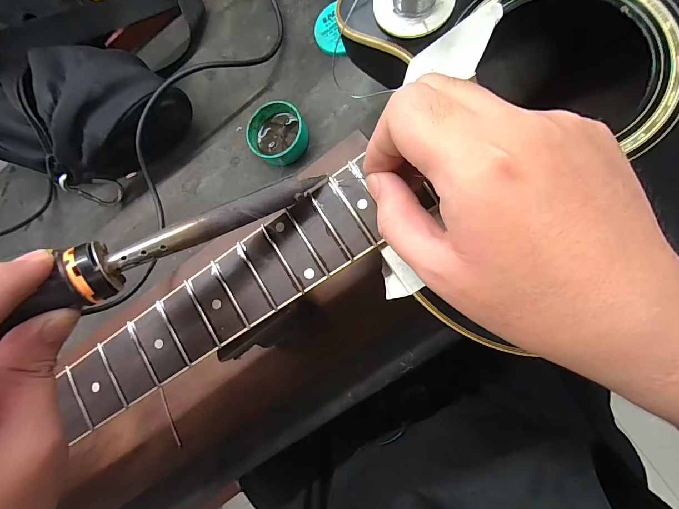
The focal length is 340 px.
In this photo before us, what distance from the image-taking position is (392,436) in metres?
0.398

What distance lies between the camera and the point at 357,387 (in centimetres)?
32.5

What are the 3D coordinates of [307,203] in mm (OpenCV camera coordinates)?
(-21, -33, 221)

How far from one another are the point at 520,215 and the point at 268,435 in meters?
0.320

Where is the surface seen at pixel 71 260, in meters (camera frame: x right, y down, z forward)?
(-0.128, 0.003, 0.162)

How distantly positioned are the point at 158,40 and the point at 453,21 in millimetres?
398

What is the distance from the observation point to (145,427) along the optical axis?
34.6cm

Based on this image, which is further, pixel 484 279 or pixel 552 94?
pixel 552 94

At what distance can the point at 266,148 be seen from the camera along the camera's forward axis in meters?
0.371

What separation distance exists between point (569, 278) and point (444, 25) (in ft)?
0.634

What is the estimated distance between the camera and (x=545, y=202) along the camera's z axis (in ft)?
0.388

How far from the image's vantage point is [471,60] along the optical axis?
0.721ft

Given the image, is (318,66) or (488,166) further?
(318,66)

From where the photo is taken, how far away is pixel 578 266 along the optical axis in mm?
119

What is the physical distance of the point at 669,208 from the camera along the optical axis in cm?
19.0

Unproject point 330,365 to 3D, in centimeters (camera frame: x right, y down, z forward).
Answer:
(-0.9, 10.6, 32.4)

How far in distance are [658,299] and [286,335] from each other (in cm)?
26.3

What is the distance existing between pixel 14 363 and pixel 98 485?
291 mm

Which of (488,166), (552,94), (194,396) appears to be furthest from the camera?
(194,396)

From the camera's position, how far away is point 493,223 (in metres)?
0.122

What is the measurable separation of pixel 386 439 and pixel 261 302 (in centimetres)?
28.2

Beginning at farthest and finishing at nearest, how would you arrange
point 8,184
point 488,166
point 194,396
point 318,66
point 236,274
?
point 8,184 → point 318,66 → point 194,396 → point 236,274 → point 488,166

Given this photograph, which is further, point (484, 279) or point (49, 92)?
point (49, 92)
